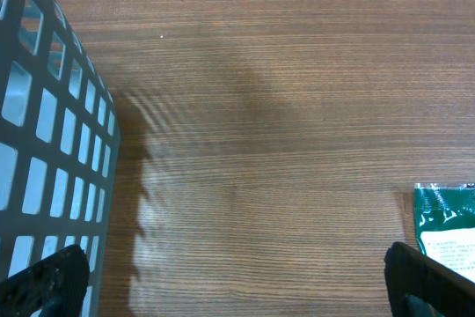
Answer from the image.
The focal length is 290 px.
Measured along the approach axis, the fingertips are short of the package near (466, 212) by 15 cm.
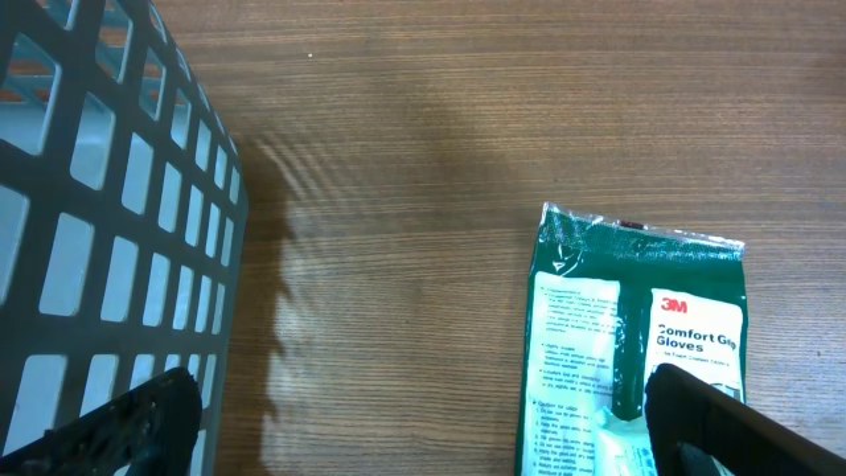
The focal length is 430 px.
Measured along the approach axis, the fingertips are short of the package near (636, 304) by 15 cm.
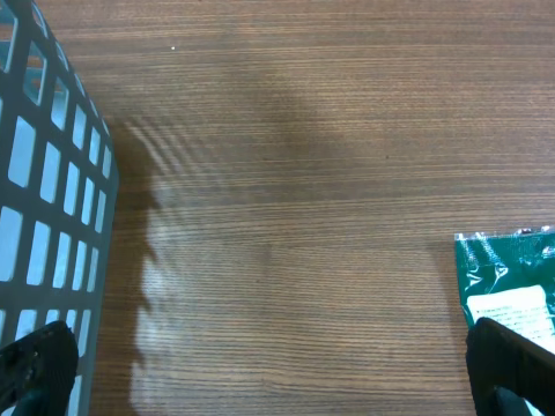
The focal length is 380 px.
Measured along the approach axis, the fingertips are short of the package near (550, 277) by 15 cm.
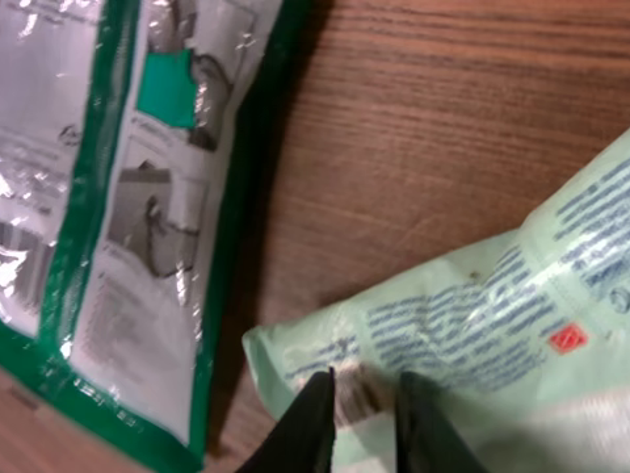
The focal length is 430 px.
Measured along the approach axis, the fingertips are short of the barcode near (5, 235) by 8 cm.
